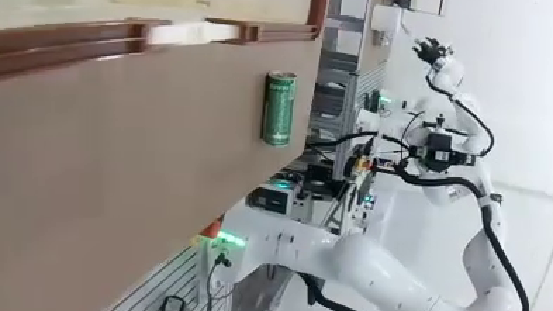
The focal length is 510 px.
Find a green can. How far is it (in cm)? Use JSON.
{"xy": [280, 83], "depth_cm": 87.8}
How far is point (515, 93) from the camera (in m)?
4.056
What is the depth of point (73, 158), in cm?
44.0
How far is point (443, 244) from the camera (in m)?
4.337
